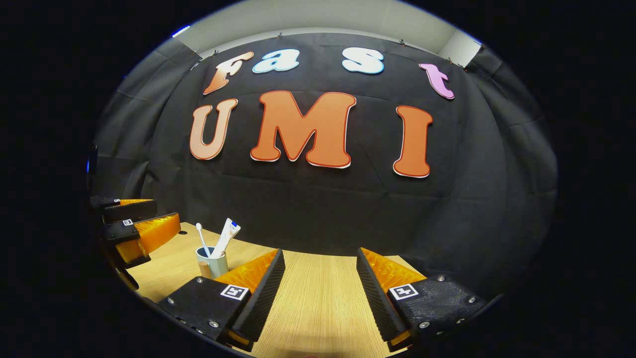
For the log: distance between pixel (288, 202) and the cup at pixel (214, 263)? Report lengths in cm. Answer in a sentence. The distance of pixel (288, 202) from the cup at pixel (214, 263) is about 33.3 cm.
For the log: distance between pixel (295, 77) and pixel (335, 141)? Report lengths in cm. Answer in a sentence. The distance of pixel (295, 77) from pixel (335, 141) is about 32.3 cm.
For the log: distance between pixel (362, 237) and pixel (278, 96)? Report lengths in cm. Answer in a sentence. The distance of pixel (362, 237) from pixel (278, 96) is about 65.4 cm.
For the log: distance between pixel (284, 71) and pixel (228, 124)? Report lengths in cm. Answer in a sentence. The distance of pixel (284, 71) from pixel (228, 124) is about 31.5 cm.
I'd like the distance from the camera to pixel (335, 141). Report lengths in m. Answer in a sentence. The camera sees pixel (335, 141) at a depth of 0.495 m.
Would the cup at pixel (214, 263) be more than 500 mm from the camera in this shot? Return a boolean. False
